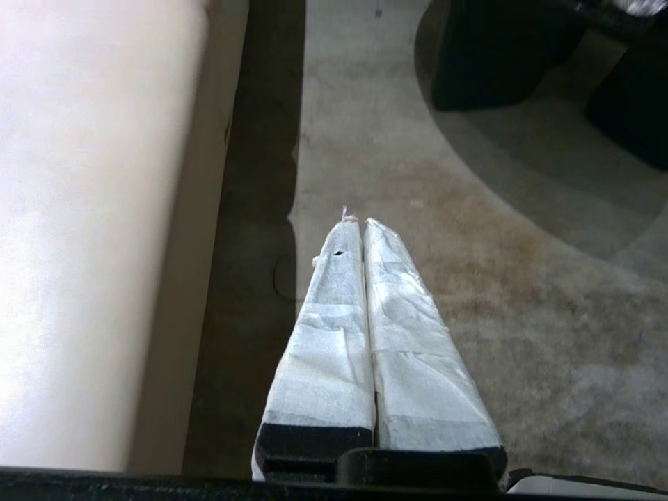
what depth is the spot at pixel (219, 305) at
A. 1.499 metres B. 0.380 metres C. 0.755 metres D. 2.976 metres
C. 0.755 metres
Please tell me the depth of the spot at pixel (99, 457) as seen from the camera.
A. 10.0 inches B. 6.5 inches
A. 10.0 inches
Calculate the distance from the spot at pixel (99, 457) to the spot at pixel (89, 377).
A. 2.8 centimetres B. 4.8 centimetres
B. 4.8 centimetres
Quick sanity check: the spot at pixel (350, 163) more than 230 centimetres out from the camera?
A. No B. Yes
A. No
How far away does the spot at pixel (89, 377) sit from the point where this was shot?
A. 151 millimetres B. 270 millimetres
B. 270 millimetres
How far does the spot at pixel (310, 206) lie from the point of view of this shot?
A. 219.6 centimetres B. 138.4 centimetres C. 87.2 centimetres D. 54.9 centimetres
C. 87.2 centimetres
